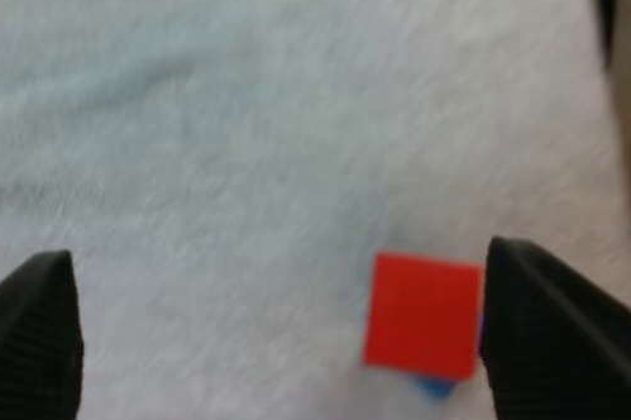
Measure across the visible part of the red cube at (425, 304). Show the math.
Real span ≈ 4.2 cm
Opposite edges: (417, 373), (431, 259)
Span in pixels = sqrt((431 - 417)^2 + (373 - 259)^2) = 115 px
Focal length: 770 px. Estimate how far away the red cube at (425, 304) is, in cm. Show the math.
Depth = focal length * real span / span in pixels = 770 * 4.2 / 115 = 28.1 cm
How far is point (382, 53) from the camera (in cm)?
40.1
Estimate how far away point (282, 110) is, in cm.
39.8
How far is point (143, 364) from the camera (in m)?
0.37
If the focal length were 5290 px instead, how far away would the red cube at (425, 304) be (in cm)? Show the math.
Depth = focal length * real span / span in pixels = 5290 * 4.2 / 115 = 193.2 cm
